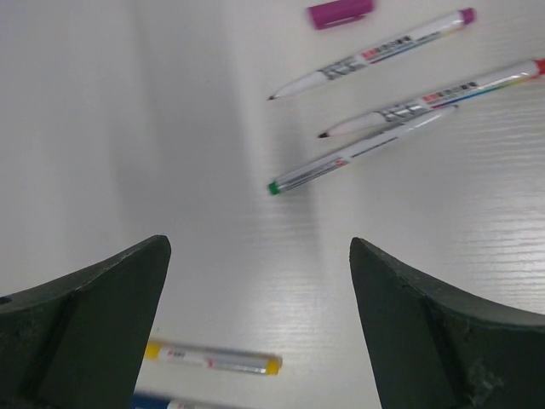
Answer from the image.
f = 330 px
Q: Depth to the point at column 448, row 254, please.
a) 0.211 meters
b) 0.099 meters
A: a
Q: What's the distance from my viewpoint to the point at column 364, row 255?
a) 0.059 meters
b) 0.128 meters
A: b
Q: Less than 0.2 meters from the camera: is that where the point at column 312, row 262 is?
a) Yes
b) No
A: b
